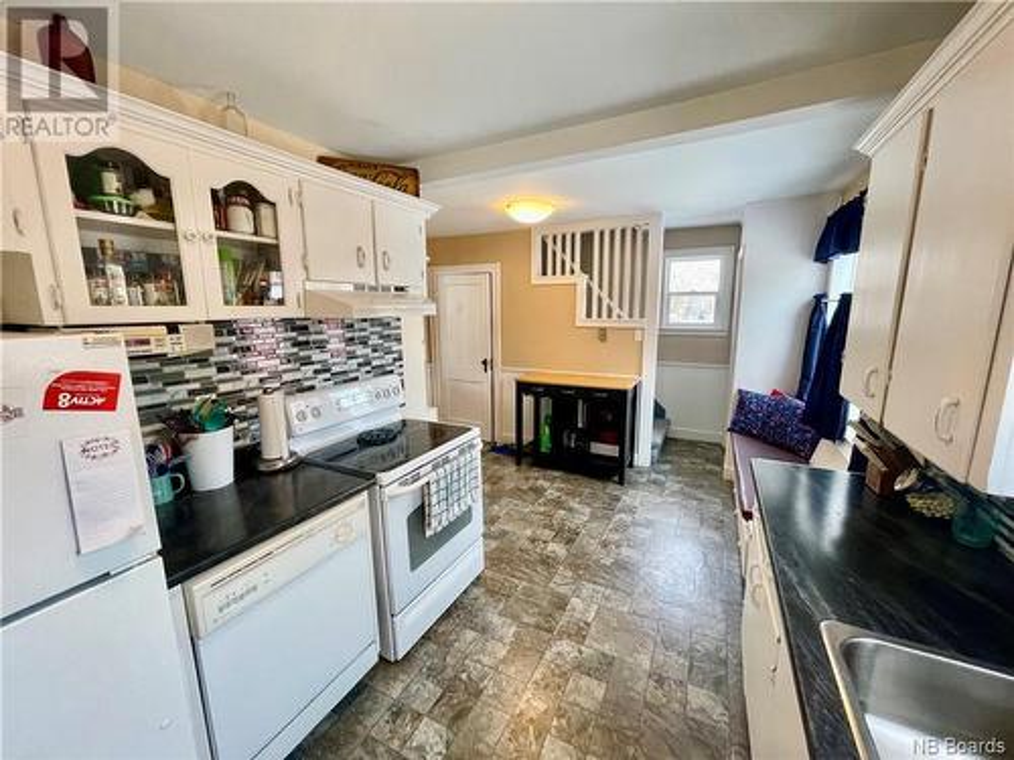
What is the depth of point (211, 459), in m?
1.527
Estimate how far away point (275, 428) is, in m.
1.725
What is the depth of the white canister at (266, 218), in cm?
168.4
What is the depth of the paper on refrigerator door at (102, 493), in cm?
84.9
